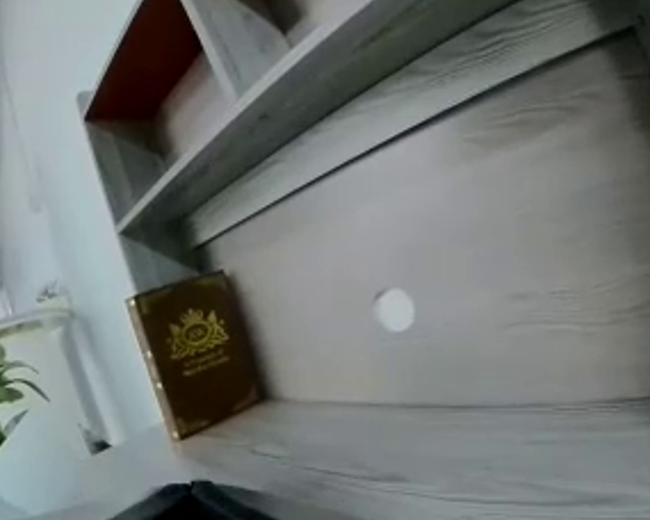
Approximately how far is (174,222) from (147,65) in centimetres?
25.4

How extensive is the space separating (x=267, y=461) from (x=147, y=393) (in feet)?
2.30

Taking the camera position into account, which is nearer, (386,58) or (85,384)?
(386,58)

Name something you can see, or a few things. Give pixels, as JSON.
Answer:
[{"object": "tabletop", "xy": [598, 441]}]

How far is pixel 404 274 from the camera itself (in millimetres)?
386

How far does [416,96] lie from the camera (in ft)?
1.07

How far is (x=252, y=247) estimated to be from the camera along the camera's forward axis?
0.50m

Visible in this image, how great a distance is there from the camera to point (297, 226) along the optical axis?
448 mm

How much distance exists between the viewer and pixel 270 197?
446 mm

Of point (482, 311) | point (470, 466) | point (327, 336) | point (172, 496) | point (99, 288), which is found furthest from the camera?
point (99, 288)

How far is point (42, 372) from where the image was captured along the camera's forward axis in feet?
2.39

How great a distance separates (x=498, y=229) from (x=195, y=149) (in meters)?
0.30

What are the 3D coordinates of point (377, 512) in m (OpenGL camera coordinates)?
(0.052, -0.180, -0.227)

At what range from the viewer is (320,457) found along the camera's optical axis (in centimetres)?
32.2

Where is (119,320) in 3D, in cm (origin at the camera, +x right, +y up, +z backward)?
(-58.1, -16.6, -85.9)

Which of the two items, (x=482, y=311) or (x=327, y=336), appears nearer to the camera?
(x=482, y=311)

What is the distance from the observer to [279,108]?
315 millimetres

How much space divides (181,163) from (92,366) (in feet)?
4.02
